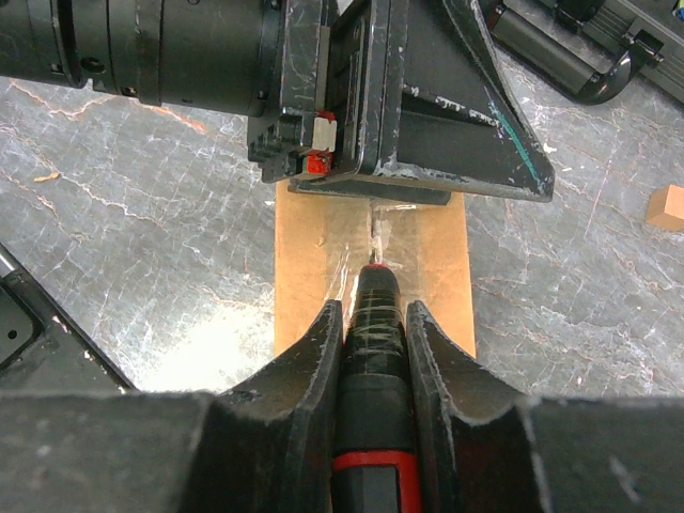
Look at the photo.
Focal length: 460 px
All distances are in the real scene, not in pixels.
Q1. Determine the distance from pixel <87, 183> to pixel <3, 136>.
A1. about 3.1 inches

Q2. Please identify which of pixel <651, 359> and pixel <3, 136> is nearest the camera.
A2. pixel <651, 359>

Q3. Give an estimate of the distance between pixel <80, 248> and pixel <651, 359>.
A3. about 17.2 inches

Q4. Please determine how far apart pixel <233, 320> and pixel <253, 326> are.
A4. about 0.6 inches

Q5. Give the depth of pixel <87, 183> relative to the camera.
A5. about 14.7 inches

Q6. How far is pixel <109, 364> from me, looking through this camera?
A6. about 13.8 inches

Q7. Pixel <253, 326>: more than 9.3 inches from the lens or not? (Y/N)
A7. Y

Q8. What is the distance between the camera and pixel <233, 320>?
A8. about 13.7 inches

